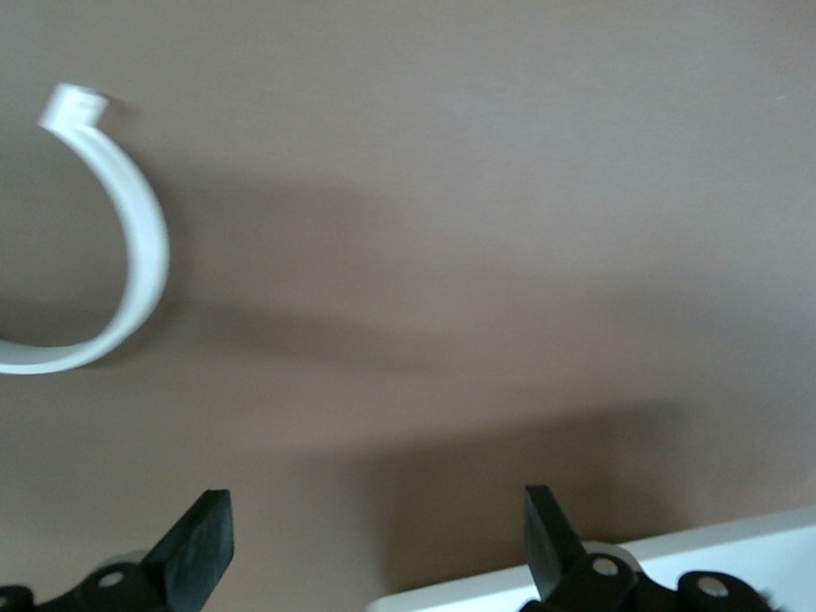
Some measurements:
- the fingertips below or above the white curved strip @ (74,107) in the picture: below
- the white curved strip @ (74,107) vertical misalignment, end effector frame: 16.1 cm up
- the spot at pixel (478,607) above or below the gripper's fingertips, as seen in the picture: below
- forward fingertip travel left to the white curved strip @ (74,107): 10.7 cm
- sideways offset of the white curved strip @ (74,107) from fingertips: 16.7 cm left
